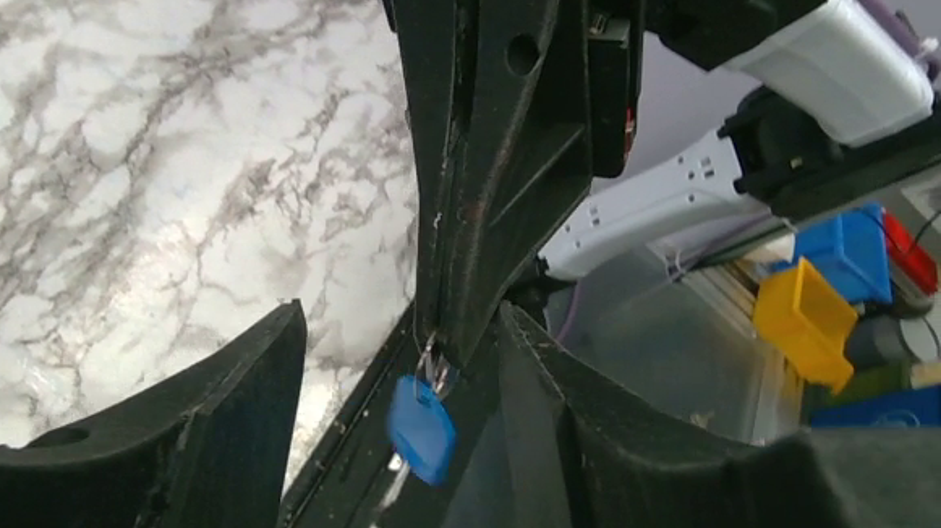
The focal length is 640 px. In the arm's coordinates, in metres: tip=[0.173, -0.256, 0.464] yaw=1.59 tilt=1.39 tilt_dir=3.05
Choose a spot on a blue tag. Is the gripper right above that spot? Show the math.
Blue tag: at (420, 428)
Where the gripper would land: (140, 498)
Offset right in the image ≈ 0.015 m
Offset up in the image ≈ -0.020 m (as if seen from straight overhead; perspective puts the point's pixel above the landing spot)
Image right, in the arm's axes = (cos(yaw), sin(yaw)) = (cos(1.59), sin(1.59)) = (-0.019, 1.000)
Image up, in the arm's axes = (-sin(yaw), cos(yaw)) = (-1.000, -0.019)
Move = offset right × image right + offset up × image up = 0.015 × (-0.019, 1.000) + (-0.020) × (-1.000, -0.019) = (0.020, 0.015) m
Goal = tip + move = (0.173, -0.256) + (0.020, 0.015) = (0.193, -0.241) m
Distance to move = √(0.020² + 0.015²) = 0.025 m
Lined up (within 0.02 m)? 0.025 ≥ 0.02, so no
